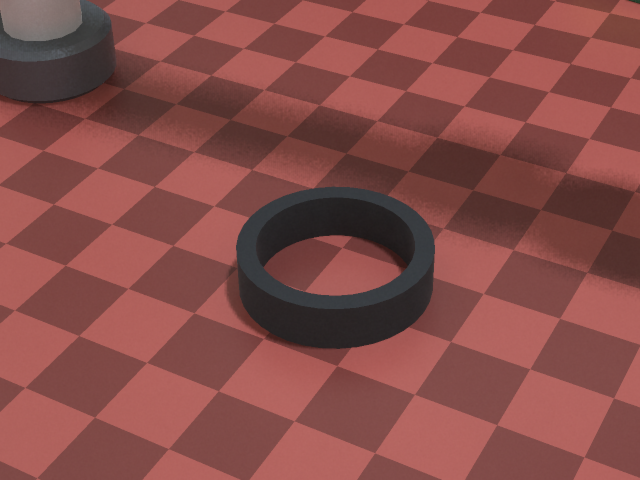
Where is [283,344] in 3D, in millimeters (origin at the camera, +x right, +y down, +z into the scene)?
(-17, 48, 555)

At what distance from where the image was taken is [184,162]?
2.214ft

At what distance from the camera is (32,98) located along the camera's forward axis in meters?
0.721

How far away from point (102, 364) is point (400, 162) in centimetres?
21.5

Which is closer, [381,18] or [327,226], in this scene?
[327,226]

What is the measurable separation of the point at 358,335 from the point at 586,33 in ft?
1.103

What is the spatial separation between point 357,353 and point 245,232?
84 mm

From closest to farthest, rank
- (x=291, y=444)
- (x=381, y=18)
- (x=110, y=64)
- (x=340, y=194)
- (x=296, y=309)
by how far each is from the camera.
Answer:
1. (x=291, y=444)
2. (x=296, y=309)
3. (x=340, y=194)
4. (x=110, y=64)
5. (x=381, y=18)

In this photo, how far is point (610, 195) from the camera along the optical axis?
643mm

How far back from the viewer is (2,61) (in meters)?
0.711

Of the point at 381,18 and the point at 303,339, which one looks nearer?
the point at 303,339

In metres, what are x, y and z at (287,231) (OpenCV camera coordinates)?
(-0.016, -0.004, 0.607)

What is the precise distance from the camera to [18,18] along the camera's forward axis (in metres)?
0.709

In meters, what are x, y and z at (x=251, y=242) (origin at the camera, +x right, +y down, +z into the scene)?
(-0.033, 0.001, 0.576)

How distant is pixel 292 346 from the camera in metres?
0.553

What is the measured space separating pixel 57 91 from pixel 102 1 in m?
0.138

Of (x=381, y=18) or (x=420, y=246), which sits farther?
(x=381, y=18)

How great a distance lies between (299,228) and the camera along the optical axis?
2.004 feet

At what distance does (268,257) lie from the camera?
60.3 centimetres

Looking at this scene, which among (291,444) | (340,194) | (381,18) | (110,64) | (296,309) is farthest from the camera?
(381,18)

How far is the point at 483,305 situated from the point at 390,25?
0.286 m

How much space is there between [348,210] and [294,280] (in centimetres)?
4.7

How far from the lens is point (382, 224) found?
1.983ft
